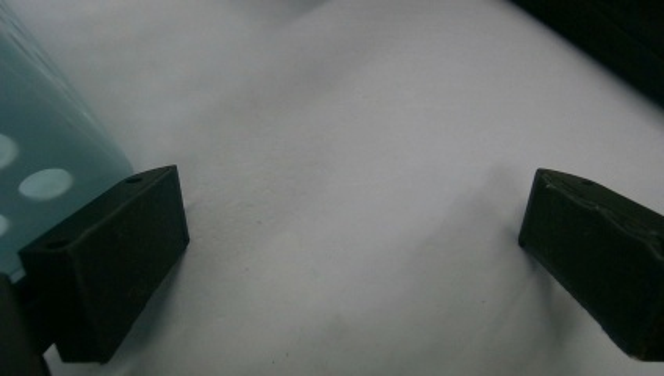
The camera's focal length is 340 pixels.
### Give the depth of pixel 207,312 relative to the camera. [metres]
The camera is 0.085 m from pixel 207,312.

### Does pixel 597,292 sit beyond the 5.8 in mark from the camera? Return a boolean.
False

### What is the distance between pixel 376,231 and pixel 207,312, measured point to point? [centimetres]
Around 4.9 cm, point to point.

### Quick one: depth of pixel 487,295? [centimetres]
It's about 8.8 cm away.

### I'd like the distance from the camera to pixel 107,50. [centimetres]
Depth: 11.9 cm.

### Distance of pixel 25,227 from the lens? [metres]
About 0.077 m.

